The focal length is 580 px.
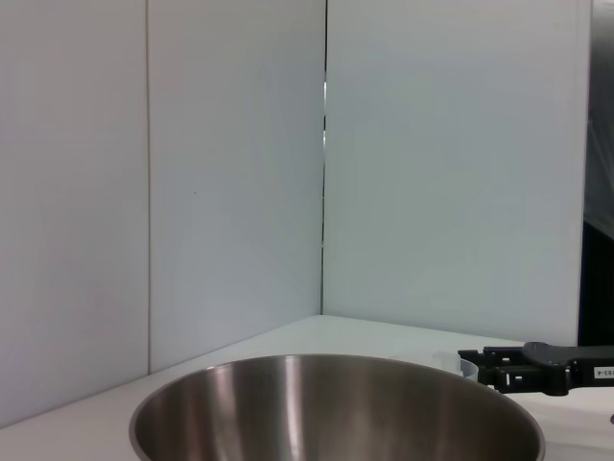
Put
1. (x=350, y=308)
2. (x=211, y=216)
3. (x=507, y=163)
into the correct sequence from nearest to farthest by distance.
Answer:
(x=211, y=216) → (x=507, y=163) → (x=350, y=308)

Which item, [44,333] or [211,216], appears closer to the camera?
[44,333]

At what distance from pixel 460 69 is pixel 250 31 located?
12.28 inches

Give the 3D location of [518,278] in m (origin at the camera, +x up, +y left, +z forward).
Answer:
(-0.065, -0.312, 0.842)

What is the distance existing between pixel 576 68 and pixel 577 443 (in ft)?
1.69

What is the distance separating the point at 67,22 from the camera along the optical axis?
0.55 m

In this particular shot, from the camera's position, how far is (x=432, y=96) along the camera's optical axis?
2.914ft

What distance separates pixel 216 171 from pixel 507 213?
1.375 ft

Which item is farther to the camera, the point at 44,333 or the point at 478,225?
the point at 478,225

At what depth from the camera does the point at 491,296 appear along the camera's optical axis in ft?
2.83

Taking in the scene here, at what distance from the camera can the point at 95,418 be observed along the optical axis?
0.54 m

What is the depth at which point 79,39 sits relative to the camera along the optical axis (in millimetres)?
558

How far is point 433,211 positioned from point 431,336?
0.621 feet

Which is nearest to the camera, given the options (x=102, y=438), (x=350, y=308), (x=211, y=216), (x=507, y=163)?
(x=102, y=438)

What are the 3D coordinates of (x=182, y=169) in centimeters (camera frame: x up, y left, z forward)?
(7.5, 13.9, 69.0)

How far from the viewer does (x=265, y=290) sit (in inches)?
33.64

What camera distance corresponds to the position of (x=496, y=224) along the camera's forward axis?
33.54 inches

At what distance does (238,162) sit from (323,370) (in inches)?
16.42

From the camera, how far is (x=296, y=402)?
0.41 meters

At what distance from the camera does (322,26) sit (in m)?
0.96

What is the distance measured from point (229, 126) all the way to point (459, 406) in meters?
0.50

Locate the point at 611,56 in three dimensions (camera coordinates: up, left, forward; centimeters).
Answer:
(25.2, -44.4, 84.1)

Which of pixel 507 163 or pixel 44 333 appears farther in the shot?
pixel 507 163
